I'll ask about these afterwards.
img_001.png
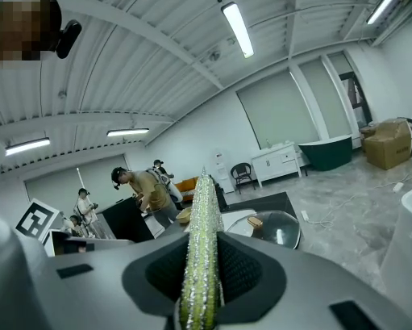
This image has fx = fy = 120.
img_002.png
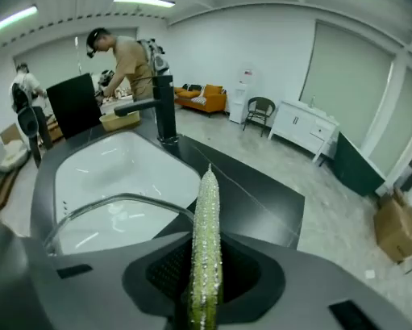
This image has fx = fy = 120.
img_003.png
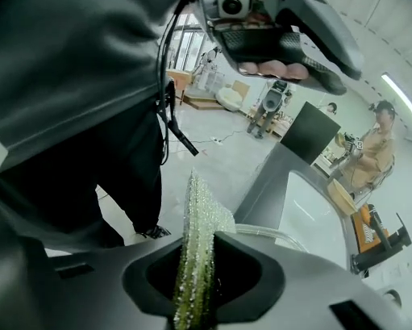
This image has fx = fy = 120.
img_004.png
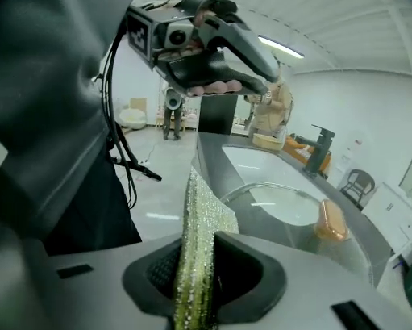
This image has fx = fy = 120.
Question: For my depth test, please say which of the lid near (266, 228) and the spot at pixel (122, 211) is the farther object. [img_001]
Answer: spot at pixel (122, 211)

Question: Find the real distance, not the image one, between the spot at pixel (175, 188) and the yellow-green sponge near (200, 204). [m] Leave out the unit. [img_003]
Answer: 1.06

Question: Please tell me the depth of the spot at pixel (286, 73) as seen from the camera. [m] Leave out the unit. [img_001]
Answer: 2.46

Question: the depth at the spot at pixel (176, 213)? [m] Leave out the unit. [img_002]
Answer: 0.18

